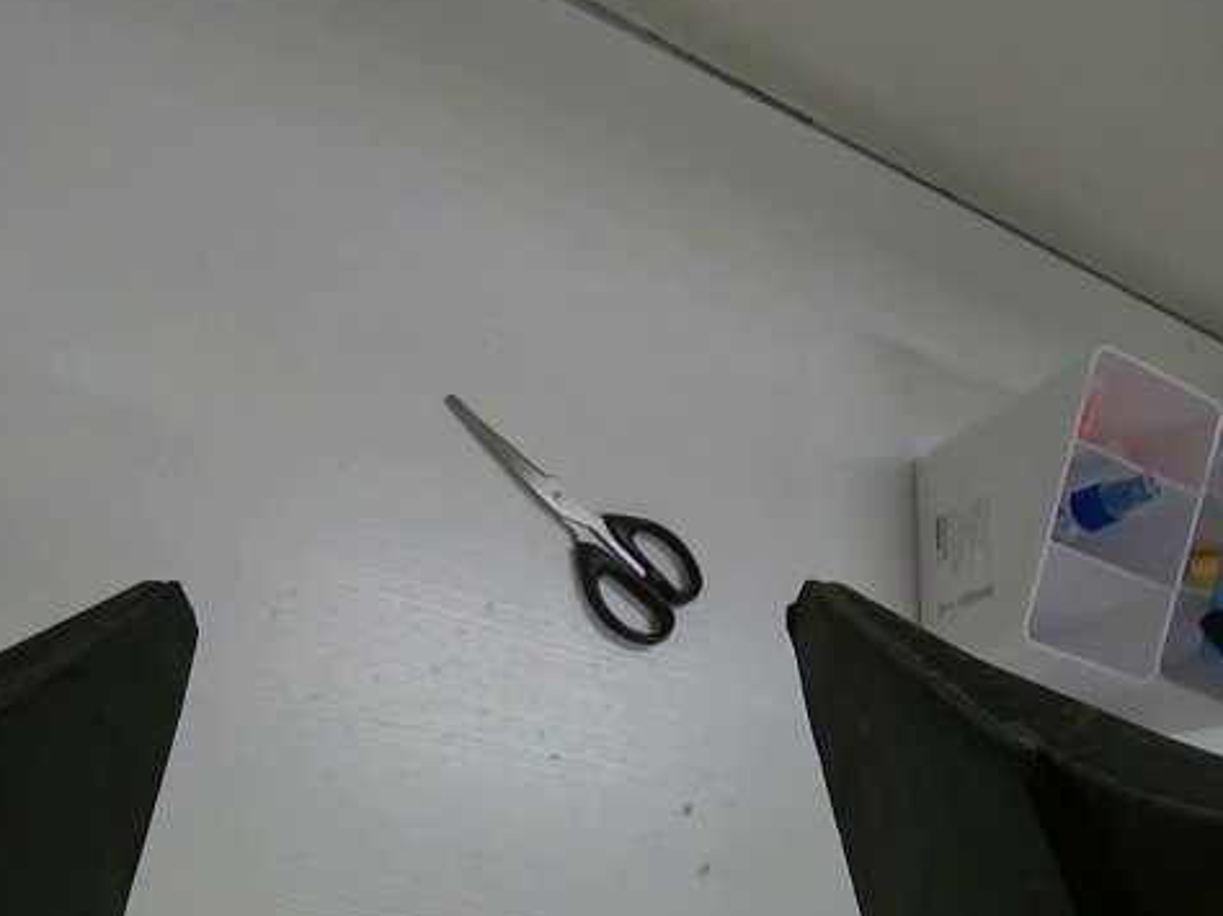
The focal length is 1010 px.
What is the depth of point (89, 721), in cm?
11.5
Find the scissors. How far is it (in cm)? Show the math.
Location: (612, 556)
Edges: (454, 395), (675, 616)
Apparent size = sqrt((675 - 454)**2 + (616 - 395)**2) = 313 px
Actual size ~ 15.3 cm
Distance from the camera = focal length * actual size / apparent size = 1010 * 15.3 / 313 = 49.4 cm
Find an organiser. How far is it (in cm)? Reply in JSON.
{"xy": [1095, 612], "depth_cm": 55.7}
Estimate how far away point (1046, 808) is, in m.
0.079
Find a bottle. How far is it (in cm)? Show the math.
Location: (1100, 504)
Edges: (1054, 527), (1153, 478)
Apparent size = sqrt((1153 - 1054)**2 + (527 - 478)**2) = 110 px
Actual size ~ 5.4 cm
Distance from the camera = focal length * actual size / apparent size = 1010 * 5.4 / 110 = 49.6 cm
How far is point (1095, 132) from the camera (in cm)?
71.2
